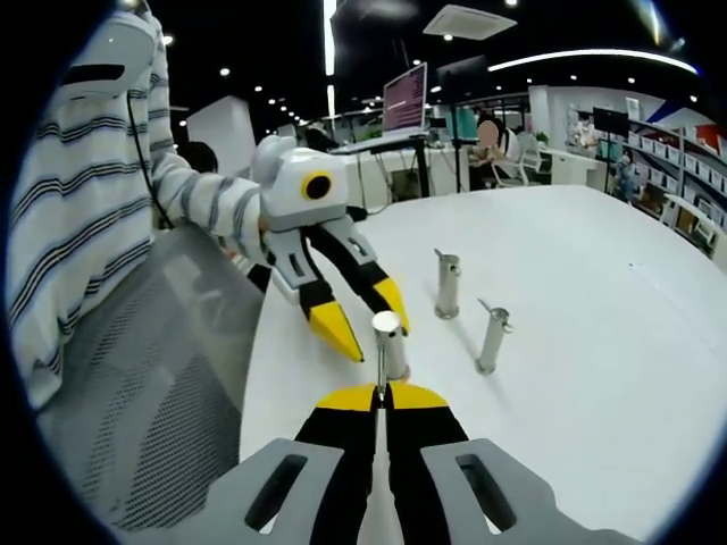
the monitor at (406, 101) camera distance ... 64cm
sensor-to-point (557, 368) distance ... 16cm
camera-to-point (314, 304) distance ... 17cm
Euclidean distance the monitor at (406, 101) to point (557, 368) ... 82cm
point (225, 149) distance to camera ... 299cm
deeper object, point (536, 170) vs point (571, 228) ... point (536, 170)
